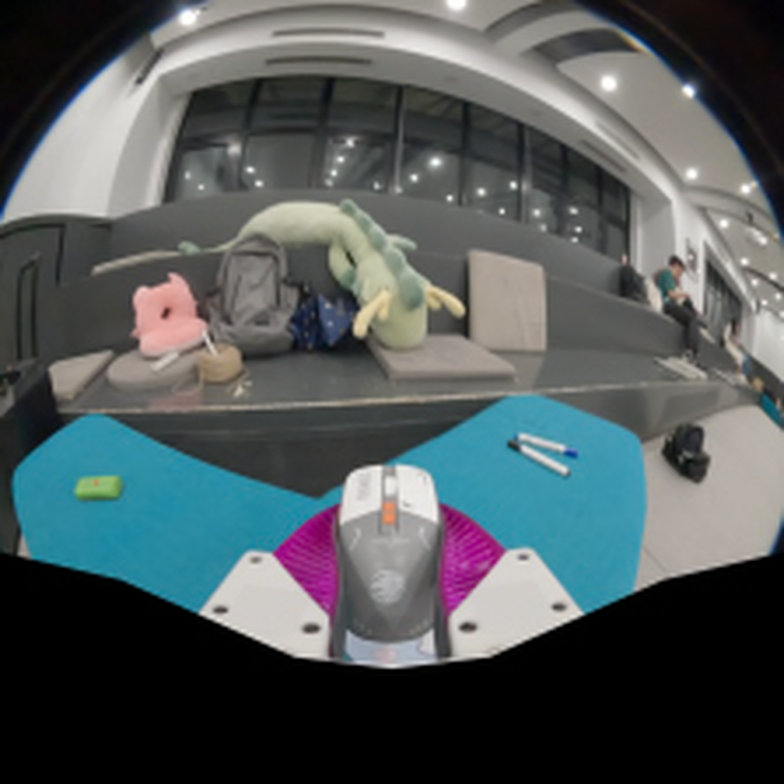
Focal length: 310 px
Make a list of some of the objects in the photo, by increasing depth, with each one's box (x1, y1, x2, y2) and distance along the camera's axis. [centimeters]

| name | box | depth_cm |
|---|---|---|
| gray seat cushion | [108, 350, 196, 392] | 69.5 |
| pink plush pillow | [133, 273, 206, 357] | 91.6 |
| gray backpack | [206, 234, 298, 357] | 94.9 |
| green dragon plush toy | [214, 200, 466, 350] | 95.4 |
| gray seat cushion | [368, 336, 514, 382] | 101.1 |
| dark blue bag | [318, 294, 357, 346] | 103.0 |
| dark blue bag | [290, 298, 326, 350] | 105.9 |
| gray seat cushion | [469, 248, 546, 354] | 132.5 |
| black backpack | [620, 266, 651, 304] | 219.7 |

